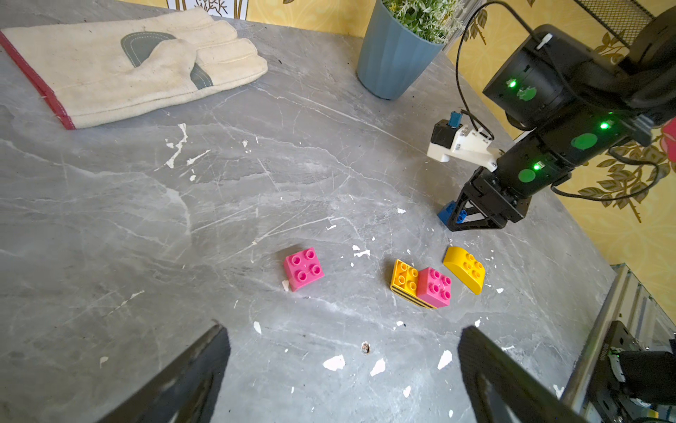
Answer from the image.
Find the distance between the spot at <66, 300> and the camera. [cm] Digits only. 17.6
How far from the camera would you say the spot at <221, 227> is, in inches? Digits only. 9.6
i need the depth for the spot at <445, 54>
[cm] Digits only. 71.9
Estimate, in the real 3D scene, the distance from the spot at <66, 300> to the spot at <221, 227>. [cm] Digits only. 11.5
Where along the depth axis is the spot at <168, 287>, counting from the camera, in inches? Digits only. 8.0
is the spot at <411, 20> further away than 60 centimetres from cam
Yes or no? No.
